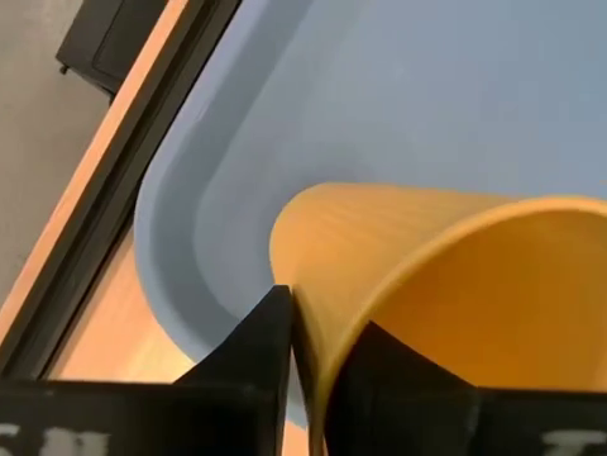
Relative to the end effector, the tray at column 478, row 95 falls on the right.
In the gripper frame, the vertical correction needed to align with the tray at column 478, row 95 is 2.0 inches up.
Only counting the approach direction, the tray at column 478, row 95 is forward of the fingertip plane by 3.8 inches.
